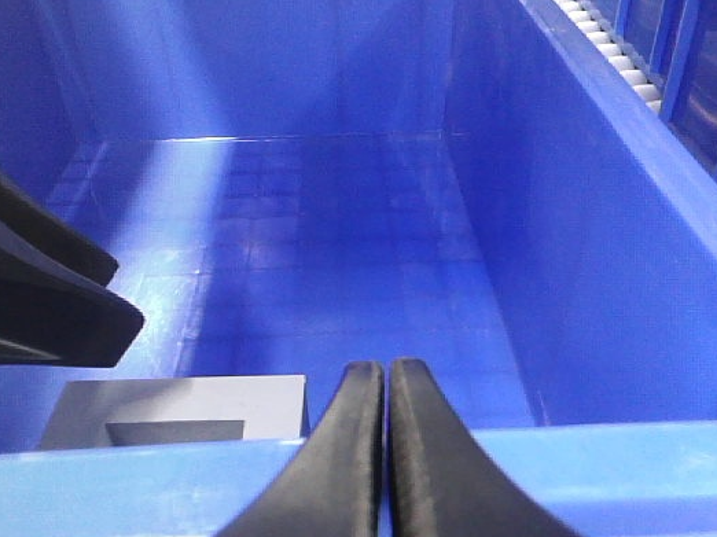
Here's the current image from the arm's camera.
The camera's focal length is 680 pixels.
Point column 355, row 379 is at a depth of 0.109 meters.
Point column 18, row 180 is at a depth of 0.467 meters.
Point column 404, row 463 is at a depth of 0.090 meters.
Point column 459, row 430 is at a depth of 0.092 meters.
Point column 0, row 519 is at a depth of 0.124 meters.
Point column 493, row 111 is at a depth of 0.402 meters.
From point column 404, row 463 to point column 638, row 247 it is 0.161 meters.
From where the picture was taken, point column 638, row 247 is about 0.222 meters away.
